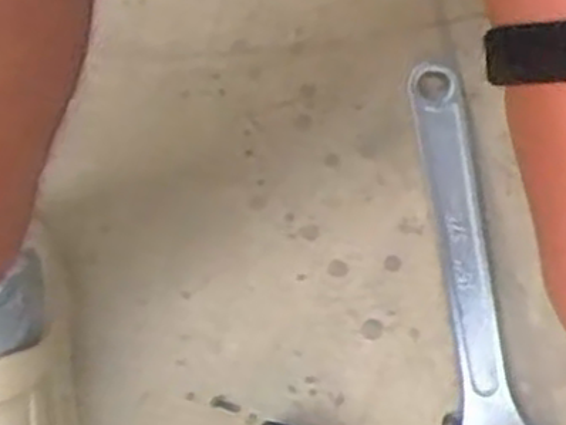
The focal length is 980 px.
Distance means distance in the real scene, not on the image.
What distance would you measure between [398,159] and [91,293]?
8.80 inches

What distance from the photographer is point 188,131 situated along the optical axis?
0.694 meters

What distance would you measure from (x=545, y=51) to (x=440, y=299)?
34.2cm

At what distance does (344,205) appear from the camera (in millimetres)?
670

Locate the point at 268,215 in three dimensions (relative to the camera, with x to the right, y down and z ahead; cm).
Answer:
(-1.0, 0.2, 66.6)

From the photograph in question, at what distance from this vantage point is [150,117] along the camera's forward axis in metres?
0.699

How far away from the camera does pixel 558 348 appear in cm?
63.8

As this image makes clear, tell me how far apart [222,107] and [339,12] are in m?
0.108

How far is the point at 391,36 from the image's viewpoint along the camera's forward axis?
0.698 metres

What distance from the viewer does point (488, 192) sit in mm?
662

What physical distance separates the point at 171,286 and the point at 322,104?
164mm

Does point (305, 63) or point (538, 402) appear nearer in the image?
point (538, 402)

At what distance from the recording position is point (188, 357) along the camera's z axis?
63.7 centimetres

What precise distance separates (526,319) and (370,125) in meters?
0.171

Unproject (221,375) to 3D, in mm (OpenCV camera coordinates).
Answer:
(-39, 105, 639)

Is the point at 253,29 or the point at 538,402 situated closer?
the point at 538,402

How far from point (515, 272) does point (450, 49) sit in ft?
0.540

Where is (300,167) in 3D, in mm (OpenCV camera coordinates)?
(13, -31, 679)

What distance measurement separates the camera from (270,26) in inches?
28.01

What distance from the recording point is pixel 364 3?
2.312ft
